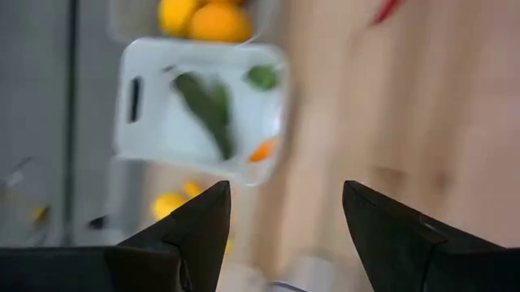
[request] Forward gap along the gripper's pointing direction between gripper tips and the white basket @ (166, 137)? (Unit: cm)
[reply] Around 26.5 centimetres
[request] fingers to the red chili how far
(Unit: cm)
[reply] Around 27.2 centimetres
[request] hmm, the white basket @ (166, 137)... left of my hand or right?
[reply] Left
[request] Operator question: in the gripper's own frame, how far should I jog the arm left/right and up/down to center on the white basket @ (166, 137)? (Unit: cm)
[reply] Left 14.9 centimetres, down 5.9 centimetres
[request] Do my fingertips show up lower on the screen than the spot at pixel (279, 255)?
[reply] No
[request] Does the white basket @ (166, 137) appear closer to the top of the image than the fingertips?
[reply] Yes
